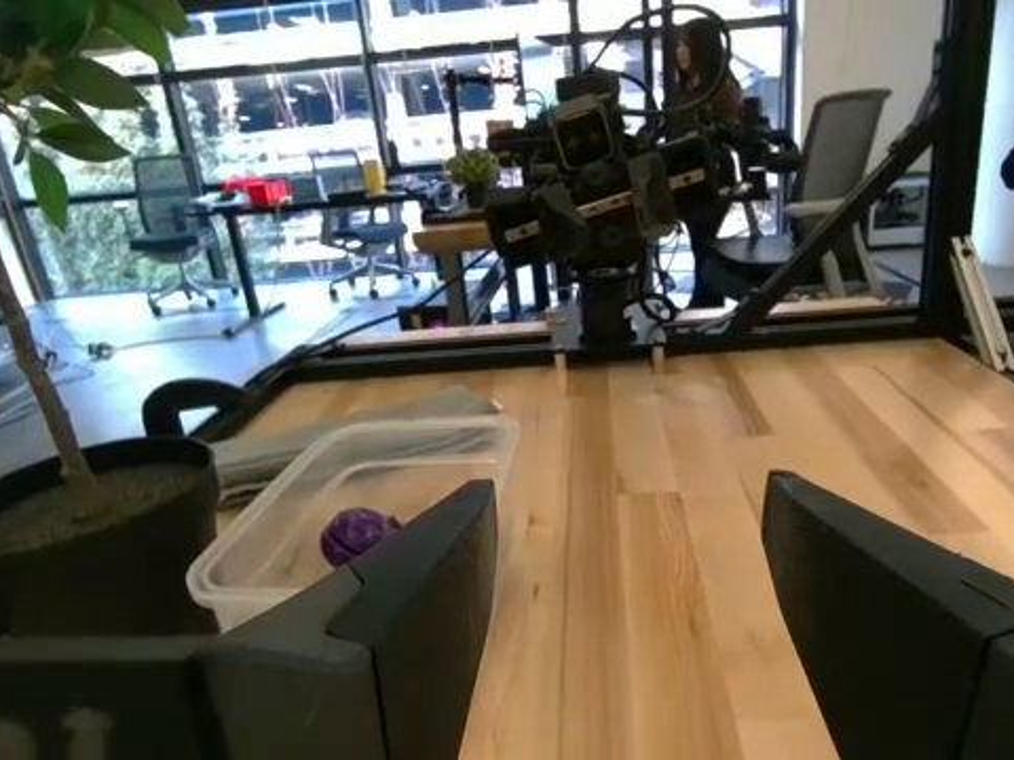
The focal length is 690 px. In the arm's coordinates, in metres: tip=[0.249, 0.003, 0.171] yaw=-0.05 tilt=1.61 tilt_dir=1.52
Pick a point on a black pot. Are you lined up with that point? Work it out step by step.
Black pot: at (94, 583)
Going straight down, the gripper lands: below the image
Error right in the image ≈ -0.232 m
Error up in the image ≈ 0.165 m
Image right, in the arm's axes = (cos(yaw), sin(yaw)) = (cos(-0.05), sin(-0.05)) = (0.999, -0.050)
Image up, in the arm's axes = (-sin(yaw), cos(yaw)) = (0.050, 0.999)
Move = error right × image right + error up × image up = -0.232 × (0.999, -0.050) + 0.165 × (0.050, 0.999) = (-0.224, 0.176) m
Goal = tip + move = (0.249, 0.003) + (-0.224, 0.176) = (0.025, 0.179) m
Length of the move = √((-0.224)² + 0.176²) = 0.285 m
Lined up (within 0.02 m)? 0.285 ≥ 0.02, so no
